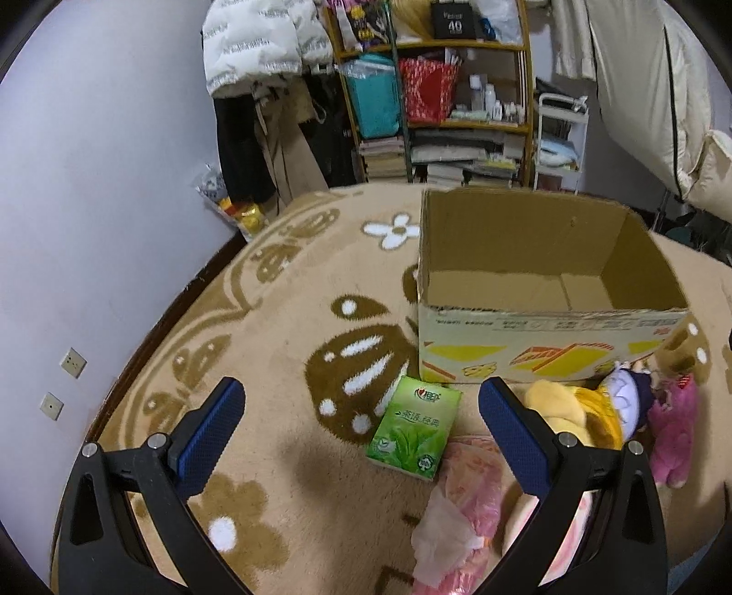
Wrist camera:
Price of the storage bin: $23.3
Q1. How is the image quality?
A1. Fairly clear, with dark corners

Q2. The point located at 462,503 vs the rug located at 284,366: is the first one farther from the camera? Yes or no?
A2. No

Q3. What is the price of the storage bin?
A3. The storage bin costs $23.3.

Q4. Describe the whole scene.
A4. Two dark gripper fingers reach in from the bottom of the view over a tan rug with brown and white flower patterns. An open, empty-looking cardboard box sits on the rug, with a green pack, a pink pack and colourful soft toys in front of it. Behind are a crowded shelf, hanging clothes and a pale wall with two outlets.

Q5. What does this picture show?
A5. A robot gripper is held over a tan patterned rug with an open cardboard box, a green pack, a pink tissue pack and some plush toys on it.

